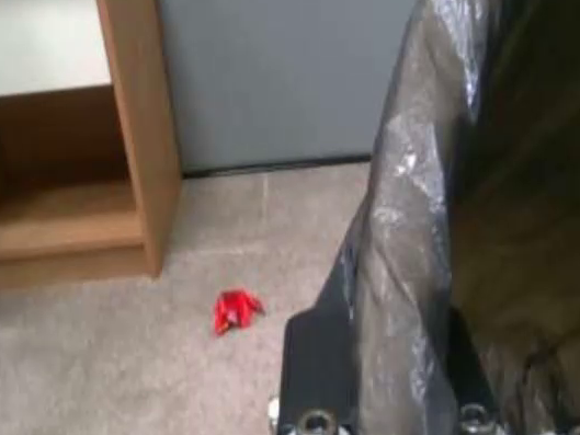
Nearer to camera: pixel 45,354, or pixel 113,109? pixel 45,354
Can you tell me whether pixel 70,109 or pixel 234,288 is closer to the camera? pixel 234,288
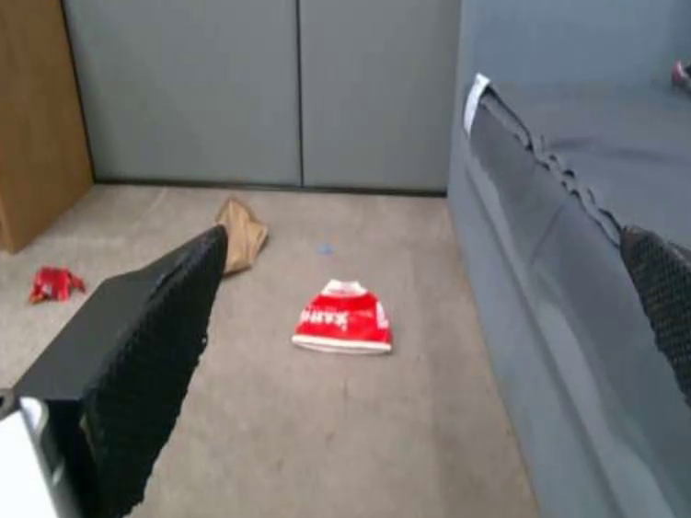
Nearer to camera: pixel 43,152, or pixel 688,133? pixel 688,133
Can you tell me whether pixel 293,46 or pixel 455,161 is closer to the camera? pixel 455,161
